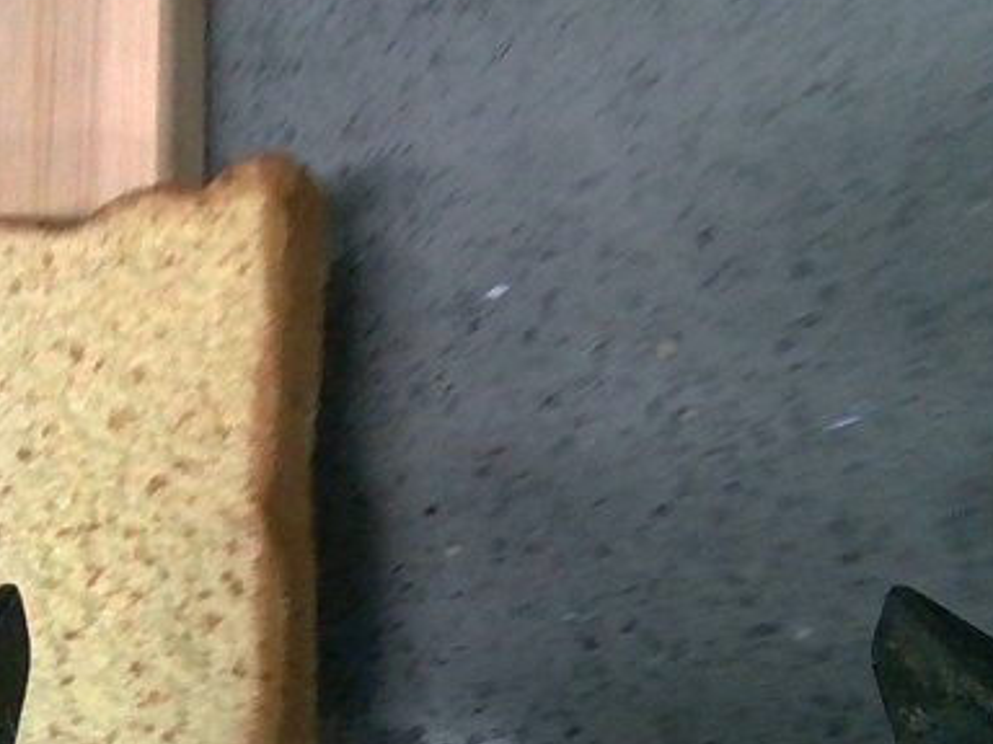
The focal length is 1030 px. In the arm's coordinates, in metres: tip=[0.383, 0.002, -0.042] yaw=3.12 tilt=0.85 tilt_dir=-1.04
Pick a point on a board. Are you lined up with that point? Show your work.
Board: pixel (45, 94)
Spot straight below the gripper: (636, 596)
Gap right in the image ≈ -0.114 m
Gap up in the image ≈ 0.103 m
Image right, in the arm's axes = (cos(yaw), sin(yaw)) = (cos(3.12), sin(3.12)) = (-1.000, 0.022)
Image up, in the arm's axes = (-sin(yaw), cos(yaw)) = (-0.022, -1.000)
Move = gap right × image right + gap up × image up = -0.114 × (-1.000, 0.022) + 0.103 × (-0.022, -1.000) = (0.112, -0.106) m
New position = tip + move = (0.383, 0.002) + (0.112, -0.106) = (0.495, -0.104) m
Length of the move = √(0.112² + (-0.106)²) = 0.154 m
Lined up (within 0.02 m)? 0.154 ≥ 0.02, so no
